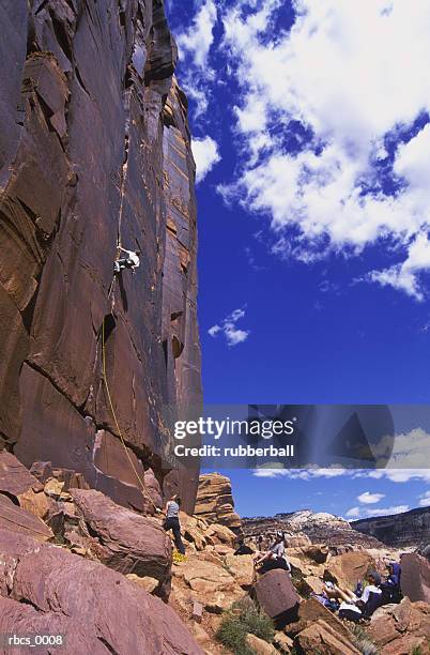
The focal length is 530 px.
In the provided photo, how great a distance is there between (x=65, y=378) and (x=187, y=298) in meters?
18.7

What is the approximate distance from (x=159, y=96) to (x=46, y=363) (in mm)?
21009

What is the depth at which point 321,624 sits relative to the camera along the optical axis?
410 inches

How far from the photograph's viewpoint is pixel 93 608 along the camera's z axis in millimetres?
4406

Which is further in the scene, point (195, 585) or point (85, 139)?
point (85, 139)

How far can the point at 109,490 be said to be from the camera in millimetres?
14281

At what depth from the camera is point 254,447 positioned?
22203 millimetres

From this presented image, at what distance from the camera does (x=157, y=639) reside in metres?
4.70

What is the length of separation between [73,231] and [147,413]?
825 cm

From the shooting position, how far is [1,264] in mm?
9125

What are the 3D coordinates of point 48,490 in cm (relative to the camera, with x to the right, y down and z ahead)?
(-291, 285, 923)

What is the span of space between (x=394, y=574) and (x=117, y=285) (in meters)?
12.1

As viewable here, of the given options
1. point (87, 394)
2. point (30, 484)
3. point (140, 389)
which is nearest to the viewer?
point (30, 484)

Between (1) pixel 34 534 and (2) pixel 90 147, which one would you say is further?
(2) pixel 90 147

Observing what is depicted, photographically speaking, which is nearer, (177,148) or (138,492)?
(138,492)

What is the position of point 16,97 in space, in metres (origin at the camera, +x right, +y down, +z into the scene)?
(-3.79, -4.38, 10.09)

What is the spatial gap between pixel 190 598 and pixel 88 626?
680 cm

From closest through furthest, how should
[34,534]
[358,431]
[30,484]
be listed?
[34,534]
[30,484]
[358,431]

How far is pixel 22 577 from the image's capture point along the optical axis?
4.50 metres

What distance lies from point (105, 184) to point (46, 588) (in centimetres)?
1365

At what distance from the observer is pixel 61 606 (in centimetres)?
428

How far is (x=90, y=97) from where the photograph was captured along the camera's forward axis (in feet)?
49.2

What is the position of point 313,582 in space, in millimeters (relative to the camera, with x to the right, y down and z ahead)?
(2915, 7516, 15562)
